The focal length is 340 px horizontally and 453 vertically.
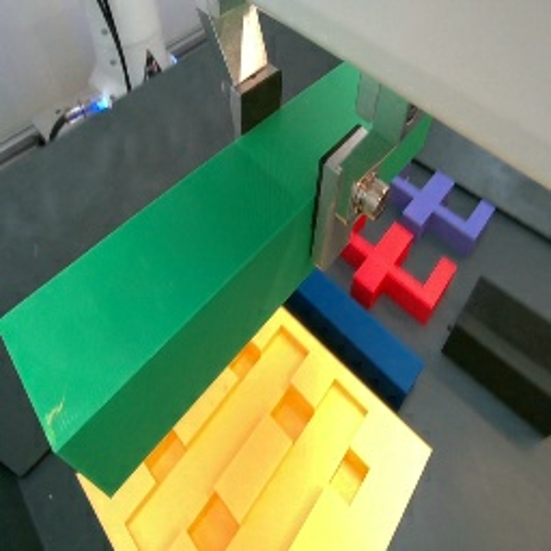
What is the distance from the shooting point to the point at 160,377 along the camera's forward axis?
0.359 ft

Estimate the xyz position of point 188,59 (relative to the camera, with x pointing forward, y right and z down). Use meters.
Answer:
(0.452, -0.109, -0.221)

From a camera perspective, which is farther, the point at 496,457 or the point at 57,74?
the point at 57,74

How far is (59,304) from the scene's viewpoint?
0.357 ft

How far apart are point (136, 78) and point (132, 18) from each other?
0.066 m

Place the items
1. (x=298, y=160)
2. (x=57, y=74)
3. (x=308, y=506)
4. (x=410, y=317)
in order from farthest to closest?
(x=57, y=74)
(x=410, y=317)
(x=308, y=506)
(x=298, y=160)

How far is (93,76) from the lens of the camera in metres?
0.574

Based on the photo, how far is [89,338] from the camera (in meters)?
0.103

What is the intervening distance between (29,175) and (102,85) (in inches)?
10.22

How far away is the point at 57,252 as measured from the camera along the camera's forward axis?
37.1cm

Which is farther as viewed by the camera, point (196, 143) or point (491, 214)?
point (491, 214)

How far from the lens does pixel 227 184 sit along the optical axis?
13.7cm

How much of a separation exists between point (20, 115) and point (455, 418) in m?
0.860

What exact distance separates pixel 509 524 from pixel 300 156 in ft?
1.158

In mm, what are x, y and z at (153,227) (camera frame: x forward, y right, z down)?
(124, -43, -14)

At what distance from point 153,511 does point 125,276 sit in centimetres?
24.6

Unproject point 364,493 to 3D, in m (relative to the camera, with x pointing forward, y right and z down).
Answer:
(0.289, 0.083, 0.140)

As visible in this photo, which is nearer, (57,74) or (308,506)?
(308,506)

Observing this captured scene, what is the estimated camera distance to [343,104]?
168 millimetres

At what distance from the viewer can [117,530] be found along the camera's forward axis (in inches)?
11.06

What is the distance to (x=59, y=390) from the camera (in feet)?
0.313

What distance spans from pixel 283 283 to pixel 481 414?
1.119 feet

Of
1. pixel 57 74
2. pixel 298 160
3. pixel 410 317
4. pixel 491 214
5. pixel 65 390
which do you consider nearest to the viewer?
pixel 65 390
